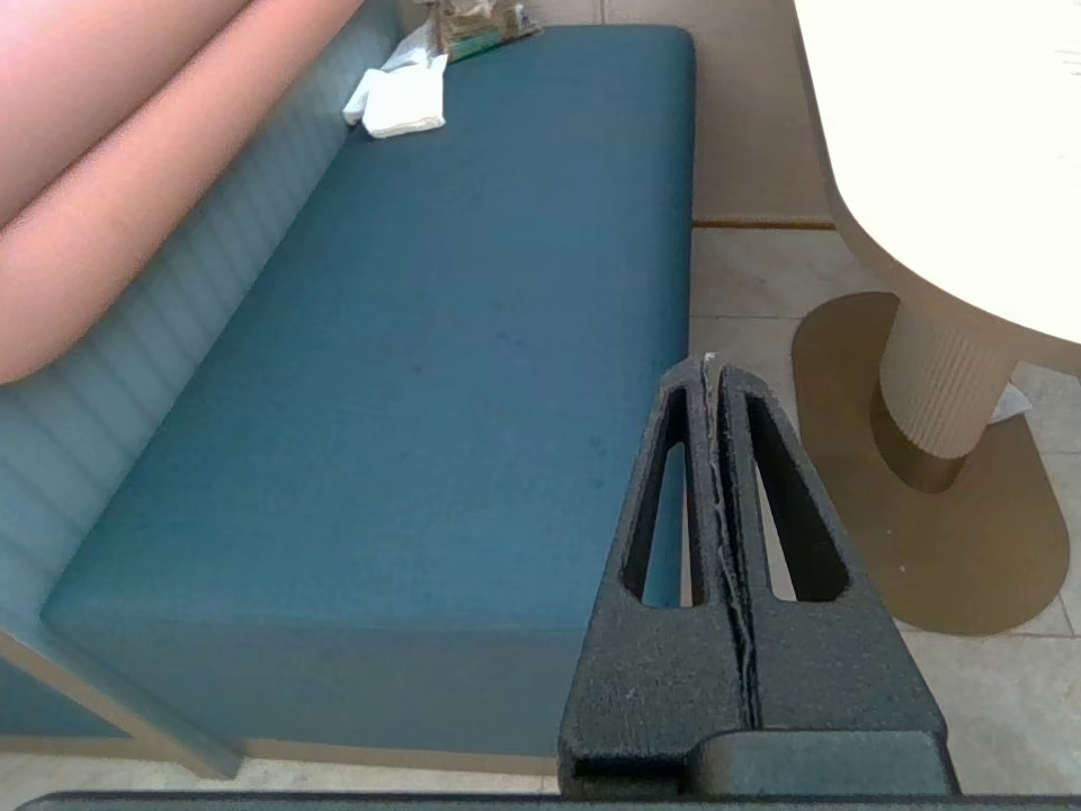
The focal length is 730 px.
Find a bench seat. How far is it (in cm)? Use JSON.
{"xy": [456, 337], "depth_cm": 73.6}
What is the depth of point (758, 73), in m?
1.389
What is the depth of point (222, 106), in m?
0.680
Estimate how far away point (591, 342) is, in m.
0.728
